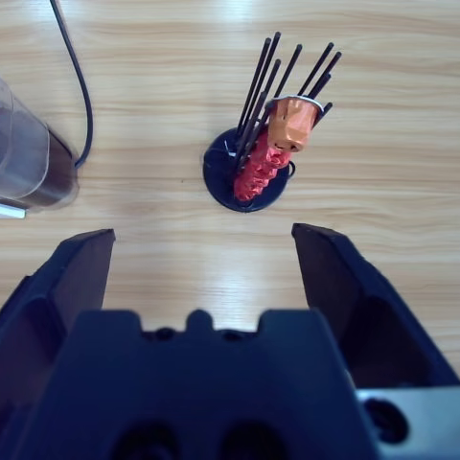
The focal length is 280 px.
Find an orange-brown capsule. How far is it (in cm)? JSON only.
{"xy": [293, 115], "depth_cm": 17.1}
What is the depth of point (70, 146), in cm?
36.8
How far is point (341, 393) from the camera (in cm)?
4.4
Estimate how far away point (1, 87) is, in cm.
21.1
